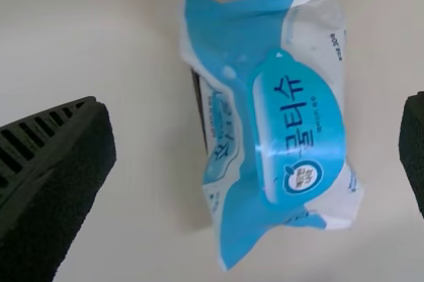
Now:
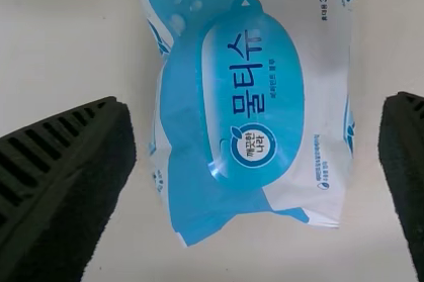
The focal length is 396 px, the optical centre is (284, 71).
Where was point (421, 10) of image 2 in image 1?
[382, 40]
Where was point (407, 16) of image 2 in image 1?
[373, 45]
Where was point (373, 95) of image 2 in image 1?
[357, 111]
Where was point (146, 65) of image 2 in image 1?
[169, 110]
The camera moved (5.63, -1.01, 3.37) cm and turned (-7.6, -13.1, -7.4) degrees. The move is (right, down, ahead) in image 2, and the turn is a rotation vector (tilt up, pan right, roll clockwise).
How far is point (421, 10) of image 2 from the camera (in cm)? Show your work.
Same point in image 1: (382, 40)
Lens distortion: small
Corrected for the turn = (382, 40) rotated by (7.6, 13.1, 7.4) degrees = (496, 2)
Shift in x = 496 - 421 = 75 px
Pixels from centre = 496 - 284 = 212 px
Depth = (focal length * move right - pixels from centre * move ahead) / shift = (396 * 5.63 - 212 * 3.37) / 75 = (2229.48 - 714.44) / 75 = 1515.04 / 75 = 20.2 cm
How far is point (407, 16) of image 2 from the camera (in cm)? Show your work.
Same point in image 1: (373, 45)
Lens distortion: small
Corrected for the turn = (373, 45) rotated by (7.6, 13.1, 7.4) degrees = (484, 6)
Shift in x = 484 - 407 = 77 px
Pixels from centre = 484 - 284 = 200 px
Depth = (focal length * move right - pixels from centre * move ahead) / shift = (396 * 5.63 - 200 * 3.37) / 77 = (2229.48 - 674) / 77 = 1555.48 / 77 = 20.2 cm
